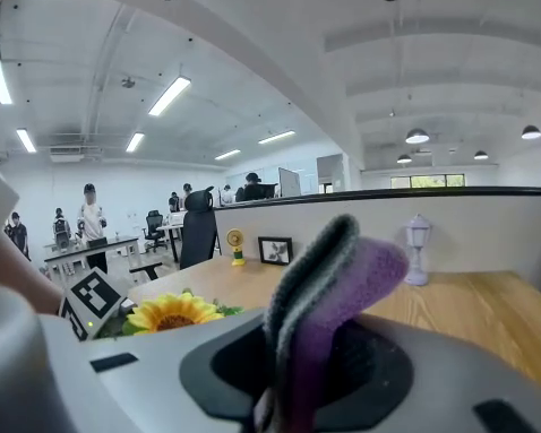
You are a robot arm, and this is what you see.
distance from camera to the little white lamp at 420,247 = 0.34 m
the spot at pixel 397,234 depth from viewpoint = 0.42 m
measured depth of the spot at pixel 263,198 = 1.51 m
